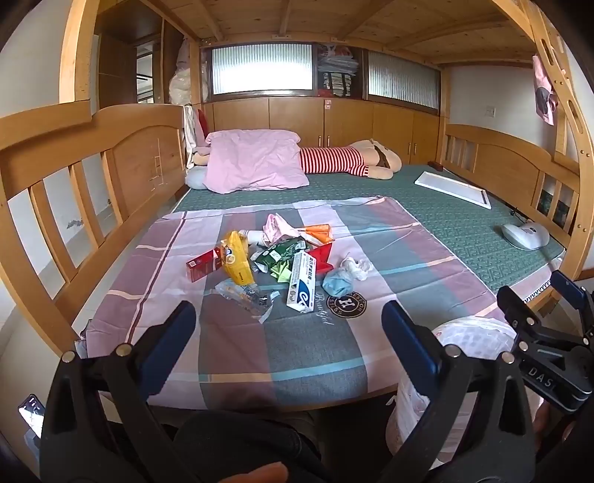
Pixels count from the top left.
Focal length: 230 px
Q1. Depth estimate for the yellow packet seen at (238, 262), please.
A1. Roughly 43.5 centimetres

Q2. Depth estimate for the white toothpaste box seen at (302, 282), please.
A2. Roughly 43.5 centimetres

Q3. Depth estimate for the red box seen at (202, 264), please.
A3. Roughly 47.8 centimetres

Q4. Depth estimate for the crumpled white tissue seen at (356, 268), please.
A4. Roughly 47.7 centimetres

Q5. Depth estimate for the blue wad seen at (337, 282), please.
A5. Roughly 44.7 centimetres

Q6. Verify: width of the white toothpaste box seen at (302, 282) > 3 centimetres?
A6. Yes

